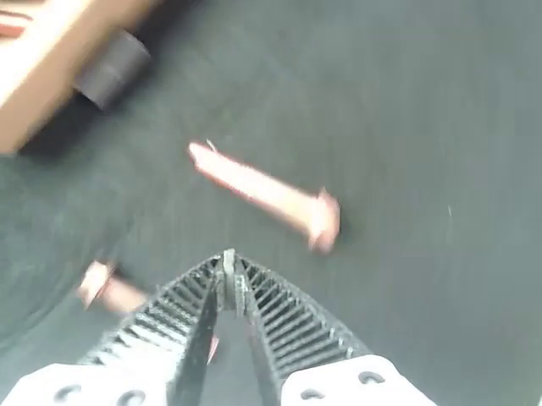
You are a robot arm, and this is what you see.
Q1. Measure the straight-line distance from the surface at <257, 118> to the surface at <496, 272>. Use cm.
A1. 13.6

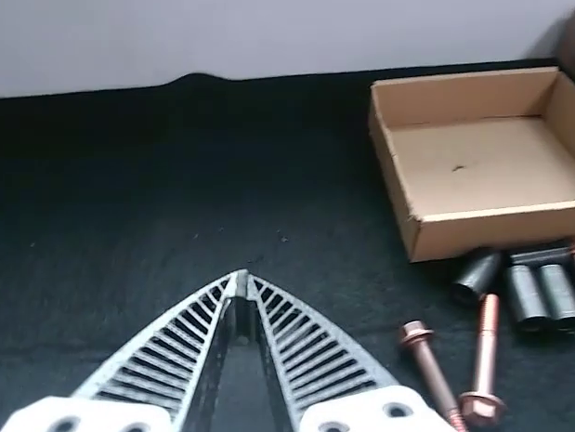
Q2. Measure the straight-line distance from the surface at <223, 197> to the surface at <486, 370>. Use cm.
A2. 21.8

